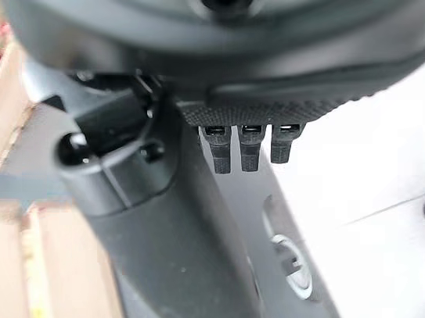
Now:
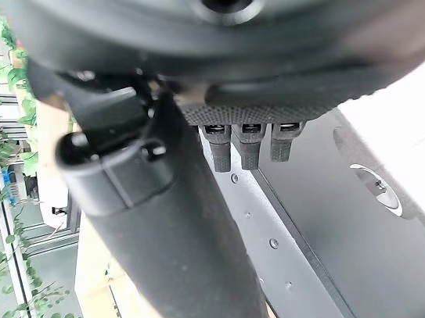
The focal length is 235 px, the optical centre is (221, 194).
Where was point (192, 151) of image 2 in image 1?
on the gripper
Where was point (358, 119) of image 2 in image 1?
[291, 193]
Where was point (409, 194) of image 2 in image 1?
[320, 275]
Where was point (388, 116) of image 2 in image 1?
[316, 198]
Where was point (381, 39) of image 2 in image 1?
on the gripper
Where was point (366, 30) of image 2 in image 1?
on the gripper
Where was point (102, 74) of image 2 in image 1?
on the gripper
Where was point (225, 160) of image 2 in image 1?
on the gripper
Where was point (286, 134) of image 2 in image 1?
on the gripper
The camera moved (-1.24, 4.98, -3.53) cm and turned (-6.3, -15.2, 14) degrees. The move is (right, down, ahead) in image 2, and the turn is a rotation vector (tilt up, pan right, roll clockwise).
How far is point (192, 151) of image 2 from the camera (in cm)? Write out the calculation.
In image 1: it moves with the camera, so can't triangulate
Estimated depth ~ 6.3 cm
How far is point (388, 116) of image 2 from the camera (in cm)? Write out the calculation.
In image 1: (316, 198)
Lens distortion: small
Corrected for the turn = (316, 198) rotated by (6.3, 15.2, -14) degrees = (395, 135)
Disparity in y = 135 - 116 = 19 px
Pixels from centre = 135 - 194 = -59 px
Depth = (focal length * move down - pixels from centre * move ahead) / disparity = (235 * 4.98 - (-59) * (-3.53)) / 19 = (1170.3 - 208.27) / 19 = 962.03 / 19 = 50.6 cm
